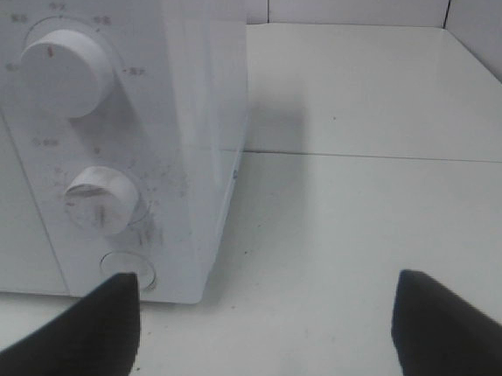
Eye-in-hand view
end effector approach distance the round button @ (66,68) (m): 0.104
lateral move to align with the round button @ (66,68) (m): left: 0.087
